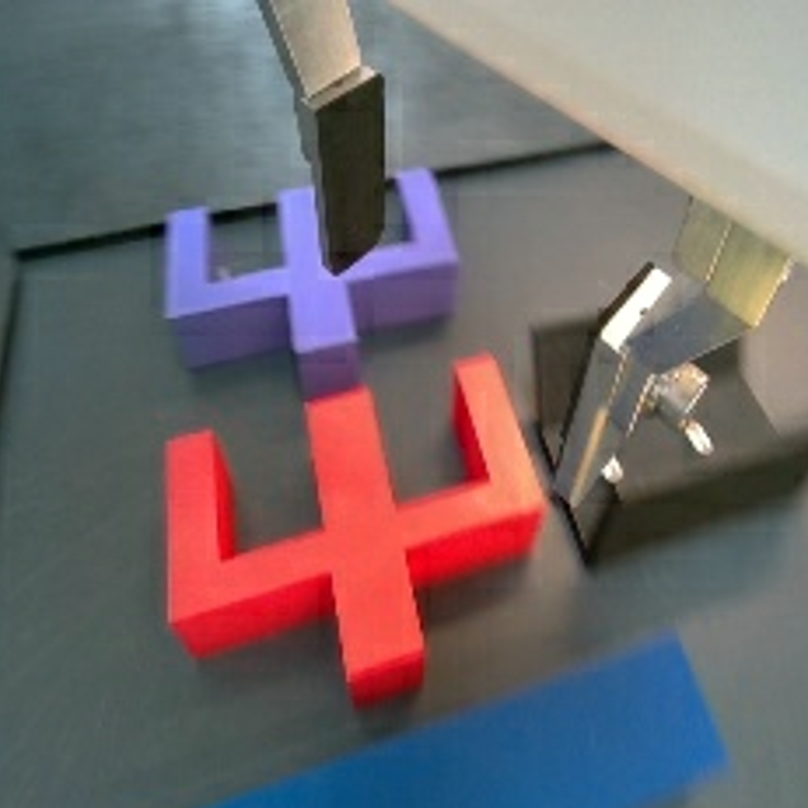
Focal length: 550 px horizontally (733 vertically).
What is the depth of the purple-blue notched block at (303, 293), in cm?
28.8
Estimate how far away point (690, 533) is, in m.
0.261
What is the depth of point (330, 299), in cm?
28.6
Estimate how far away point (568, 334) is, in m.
0.272
